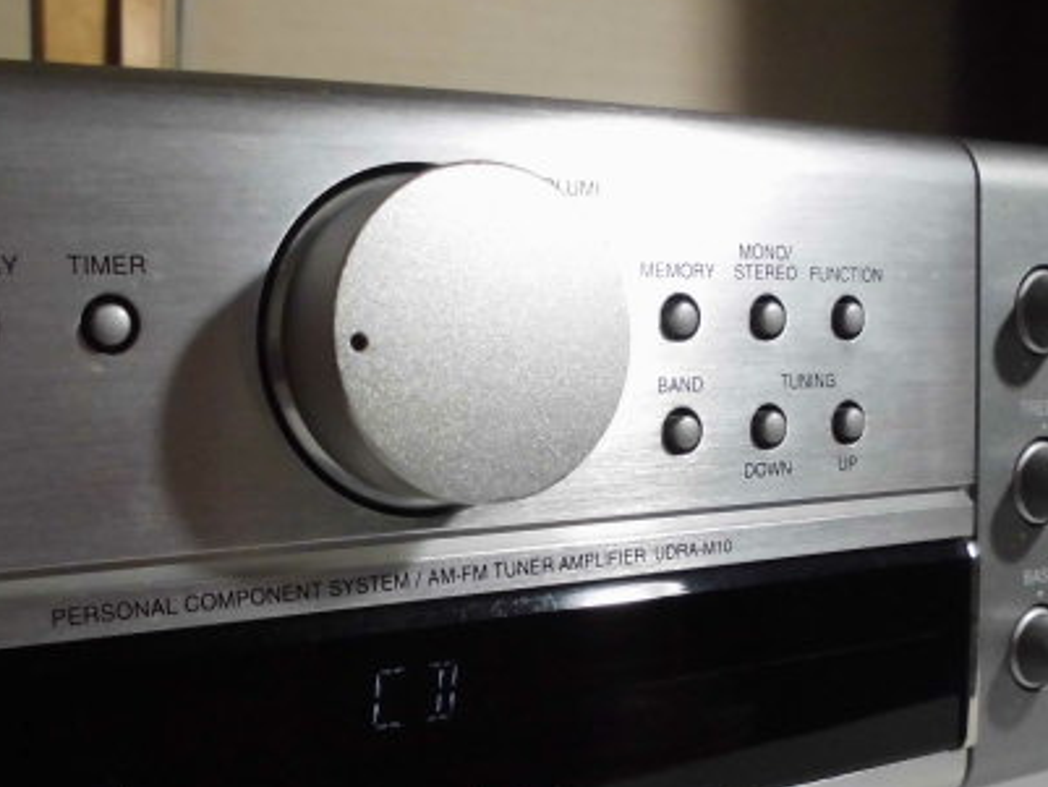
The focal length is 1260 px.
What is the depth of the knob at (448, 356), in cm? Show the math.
Endpoints: (263, 335), (631, 335)
Real span: about 3.9 cm
Apparent span = 631 - 263 = 368 px
Depth = focal length * real span / apparent span = 1260 * 3.9 / 368 = 13.4 cm
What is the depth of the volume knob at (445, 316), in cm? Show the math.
Endpoints: (263, 334), (630, 334)
Real span: about 3.9 cm
Apparent span = 630 - 263 = 367 px
Depth = focal length * real span / apparent span = 1260 * 3.9 / 367 = 13.4 cm
